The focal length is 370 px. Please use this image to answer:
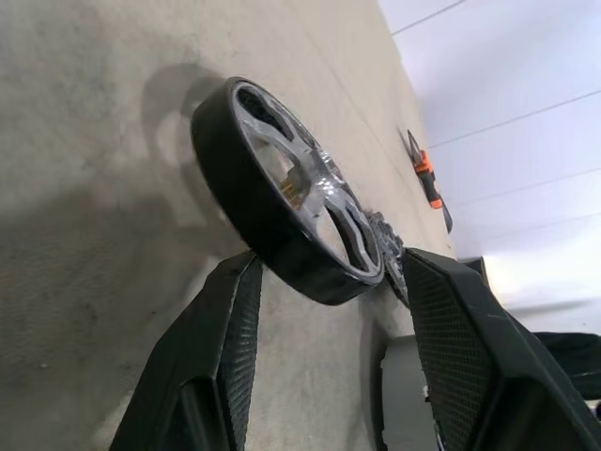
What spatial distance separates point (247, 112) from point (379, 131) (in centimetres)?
27.4

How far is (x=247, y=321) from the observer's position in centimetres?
9.1

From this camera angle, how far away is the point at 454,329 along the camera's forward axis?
0.07 m

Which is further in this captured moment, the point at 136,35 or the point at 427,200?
the point at 427,200

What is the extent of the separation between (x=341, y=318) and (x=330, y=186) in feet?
0.24

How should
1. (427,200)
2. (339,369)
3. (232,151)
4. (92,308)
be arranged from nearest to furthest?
(92,308) → (232,151) → (339,369) → (427,200)

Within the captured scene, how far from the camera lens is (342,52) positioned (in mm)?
314

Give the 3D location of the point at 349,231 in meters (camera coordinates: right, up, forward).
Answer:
(0.023, 0.000, 0.157)

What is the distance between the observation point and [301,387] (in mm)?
139

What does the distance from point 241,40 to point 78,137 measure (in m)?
0.10

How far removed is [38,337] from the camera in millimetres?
68

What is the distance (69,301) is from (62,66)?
0.05 metres

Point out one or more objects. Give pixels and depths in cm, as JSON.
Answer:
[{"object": "spoked rotor", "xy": [283, 197], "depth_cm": 9.6}]

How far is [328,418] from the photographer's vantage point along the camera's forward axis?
0.15 metres

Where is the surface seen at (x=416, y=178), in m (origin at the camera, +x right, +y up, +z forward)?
(0.168, 0.074, 0.514)

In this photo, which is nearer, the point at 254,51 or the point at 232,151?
the point at 232,151

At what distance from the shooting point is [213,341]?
2.70 inches

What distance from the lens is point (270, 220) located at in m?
0.10
